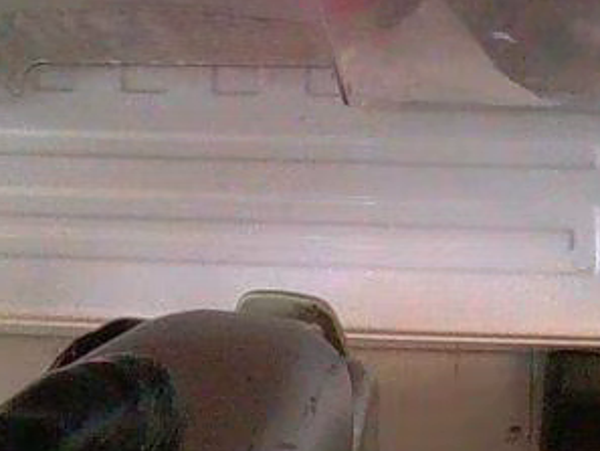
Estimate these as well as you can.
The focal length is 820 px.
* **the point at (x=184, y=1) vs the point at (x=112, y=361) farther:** point at (x=184, y=1)
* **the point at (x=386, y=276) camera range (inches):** 16.8
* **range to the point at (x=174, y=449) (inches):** 4.0
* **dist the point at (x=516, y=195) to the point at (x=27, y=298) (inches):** 10.5
